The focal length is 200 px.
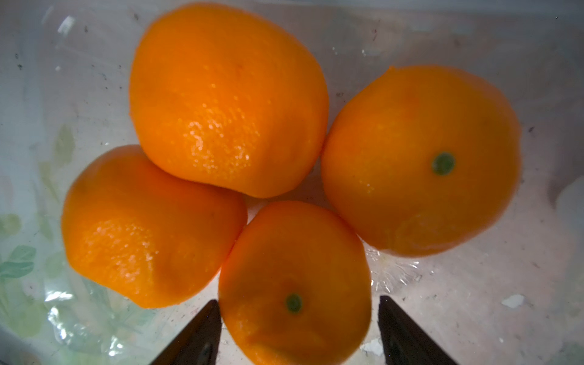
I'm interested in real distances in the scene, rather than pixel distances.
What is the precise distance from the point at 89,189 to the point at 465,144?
13.2 centimetres

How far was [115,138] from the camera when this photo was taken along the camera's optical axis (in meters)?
0.150

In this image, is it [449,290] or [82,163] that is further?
[82,163]

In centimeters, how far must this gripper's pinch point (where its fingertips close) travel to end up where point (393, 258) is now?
7.9

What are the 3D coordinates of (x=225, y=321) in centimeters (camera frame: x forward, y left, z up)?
(8.6, 2.9, -5.2)

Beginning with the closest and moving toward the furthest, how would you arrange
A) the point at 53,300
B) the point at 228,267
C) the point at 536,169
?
1. the point at 228,267
2. the point at 536,169
3. the point at 53,300

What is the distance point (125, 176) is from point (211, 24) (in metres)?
0.060

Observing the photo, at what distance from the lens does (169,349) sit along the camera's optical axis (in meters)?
0.067

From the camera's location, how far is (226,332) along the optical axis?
16.8 centimetres

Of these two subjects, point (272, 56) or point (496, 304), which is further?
point (496, 304)

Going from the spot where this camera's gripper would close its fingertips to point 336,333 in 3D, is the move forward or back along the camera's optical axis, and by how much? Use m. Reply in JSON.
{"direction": "back", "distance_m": 0.018}

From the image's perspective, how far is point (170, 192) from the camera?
0.264ft

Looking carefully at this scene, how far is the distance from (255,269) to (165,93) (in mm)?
65

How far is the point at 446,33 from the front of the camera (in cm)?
11.1

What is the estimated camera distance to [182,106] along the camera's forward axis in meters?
0.064

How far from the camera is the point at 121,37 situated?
0.447 feet

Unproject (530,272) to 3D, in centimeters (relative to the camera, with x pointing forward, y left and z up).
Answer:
(12.8, -14.9, -5.0)

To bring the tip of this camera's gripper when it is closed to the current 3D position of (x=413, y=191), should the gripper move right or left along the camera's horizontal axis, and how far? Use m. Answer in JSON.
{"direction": "right", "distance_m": 0.040}

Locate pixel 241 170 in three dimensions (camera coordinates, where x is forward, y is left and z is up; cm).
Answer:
(6.9, 1.8, 0.5)

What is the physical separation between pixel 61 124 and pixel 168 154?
160mm

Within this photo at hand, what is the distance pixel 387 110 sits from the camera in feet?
0.234

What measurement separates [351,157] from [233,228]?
0.061m

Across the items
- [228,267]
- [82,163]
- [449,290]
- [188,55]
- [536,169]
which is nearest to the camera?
[188,55]

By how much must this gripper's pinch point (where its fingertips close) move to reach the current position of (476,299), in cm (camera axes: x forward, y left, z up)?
(4.1, -12.1, -1.9)

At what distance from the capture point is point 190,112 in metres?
0.063

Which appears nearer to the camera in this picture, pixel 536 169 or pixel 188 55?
pixel 188 55

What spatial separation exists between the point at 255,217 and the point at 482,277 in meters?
0.151
